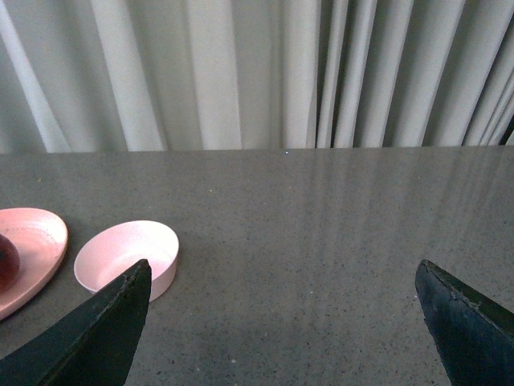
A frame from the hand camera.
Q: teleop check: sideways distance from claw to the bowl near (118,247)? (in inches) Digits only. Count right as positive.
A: -7.8
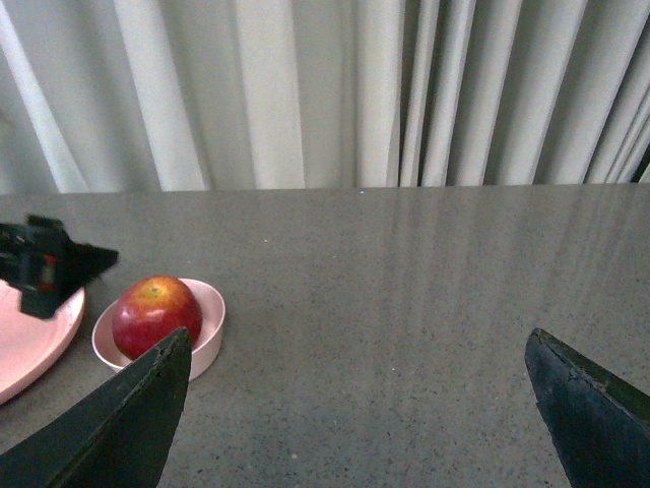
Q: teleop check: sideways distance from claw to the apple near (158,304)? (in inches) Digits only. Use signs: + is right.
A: -6.1
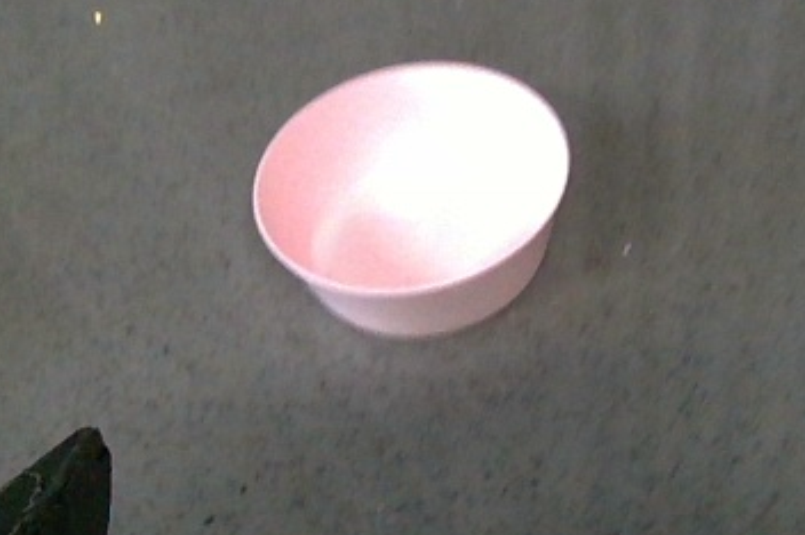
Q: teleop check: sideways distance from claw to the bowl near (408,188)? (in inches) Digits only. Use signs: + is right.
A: -0.4
